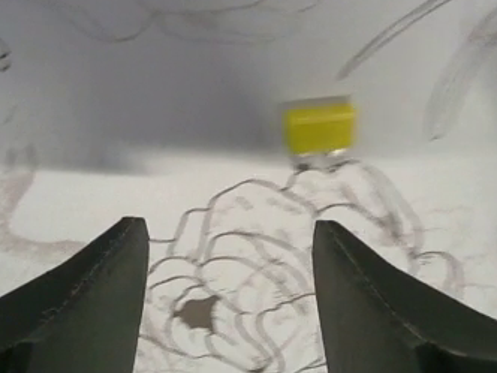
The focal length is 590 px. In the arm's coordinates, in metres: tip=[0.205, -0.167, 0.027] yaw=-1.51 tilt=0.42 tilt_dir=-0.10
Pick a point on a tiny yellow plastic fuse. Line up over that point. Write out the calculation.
Tiny yellow plastic fuse: pixel (318, 126)
Where the gripper would land: (207, 185)
Error right in the image: about 0.031 m
Error up in the image: about 0.018 m
Image right, in the arm's axes = (cos(yaw), sin(yaw)) = (cos(-1.51), sin(-1.51)) = (0.061, -0.998)
Image up, in the arm's axes = (-sin(yaw), cos(yaw)) = (0.998, 0.061)
Move = error right * image right + error up * image up = 0.031 * (0.061, -0.998) + 0.018 * (0.998, 0.061) = (0.020, -0.030) m
Goal = tip + move = (0.205, -0.167) + (0.020, -0.030) = (0.225, -0.197) m
Length of the move = sqrt(0.020^2 + (-0.030)^2) = 0.036 m
Lined up before the move (within 0.02 m)? 0.036 >= 0.02, so no
